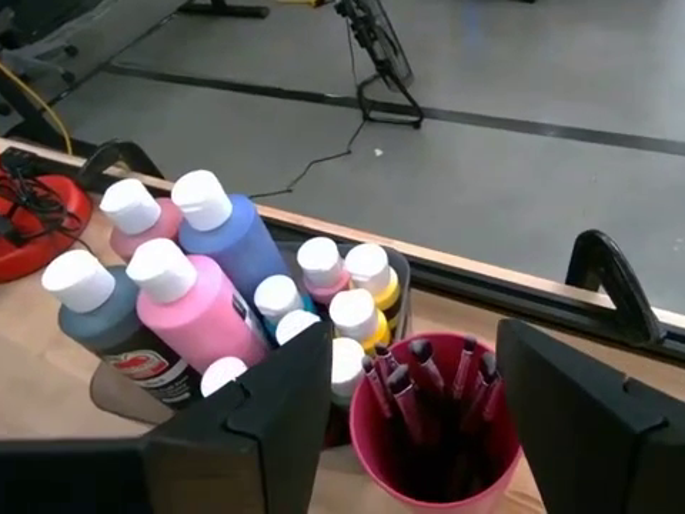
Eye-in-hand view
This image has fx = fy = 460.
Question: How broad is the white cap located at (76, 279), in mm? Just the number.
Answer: 33

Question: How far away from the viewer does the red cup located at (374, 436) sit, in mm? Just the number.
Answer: 223

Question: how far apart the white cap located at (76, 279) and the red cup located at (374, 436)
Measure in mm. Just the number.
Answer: 174

